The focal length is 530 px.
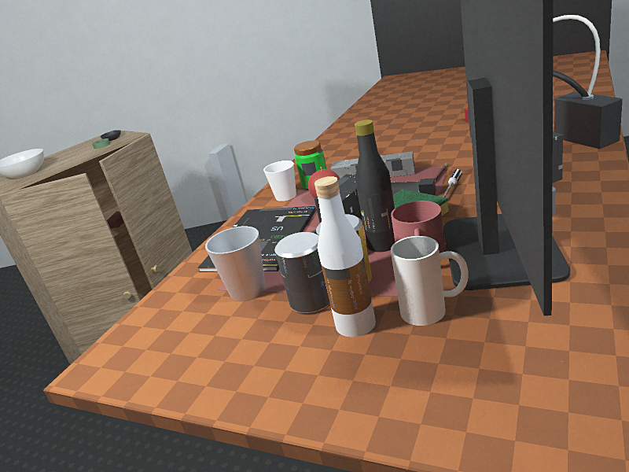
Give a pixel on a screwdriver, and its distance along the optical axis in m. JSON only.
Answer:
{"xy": [453, 180], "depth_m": 1.119}

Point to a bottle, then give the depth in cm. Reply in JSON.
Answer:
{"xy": [373, 190], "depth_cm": 89.1}

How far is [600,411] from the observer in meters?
0.563

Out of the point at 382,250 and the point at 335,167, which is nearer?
the point at 382,250

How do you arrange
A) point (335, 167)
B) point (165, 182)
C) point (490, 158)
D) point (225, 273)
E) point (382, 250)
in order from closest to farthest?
point (490, 158) < point (225, 273) < point (382, 250) < point (335, 167) < point (165, 182)

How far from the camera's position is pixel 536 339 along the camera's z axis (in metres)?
0.677

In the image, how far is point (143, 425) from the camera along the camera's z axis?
203.6cm

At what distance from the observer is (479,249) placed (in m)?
0.871

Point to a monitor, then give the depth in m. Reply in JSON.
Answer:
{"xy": [509, 149], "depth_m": 0.651}

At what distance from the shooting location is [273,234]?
1075mm

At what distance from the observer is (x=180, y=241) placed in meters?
2.297

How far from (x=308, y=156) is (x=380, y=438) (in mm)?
761

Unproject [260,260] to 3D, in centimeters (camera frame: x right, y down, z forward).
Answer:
(-9.1, 4.2, 88.8)

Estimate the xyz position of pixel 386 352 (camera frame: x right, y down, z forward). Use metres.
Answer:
(0.098, 0.157, 0.714)

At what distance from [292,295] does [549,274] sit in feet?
1.291

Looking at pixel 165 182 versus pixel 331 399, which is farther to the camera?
pixel 165 182

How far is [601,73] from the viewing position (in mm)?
1620

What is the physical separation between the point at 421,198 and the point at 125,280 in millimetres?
1334

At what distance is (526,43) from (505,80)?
0.134 metres

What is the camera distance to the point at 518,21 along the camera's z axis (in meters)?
0.518

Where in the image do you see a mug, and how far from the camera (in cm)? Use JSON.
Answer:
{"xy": [423, 279], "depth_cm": 71.1}
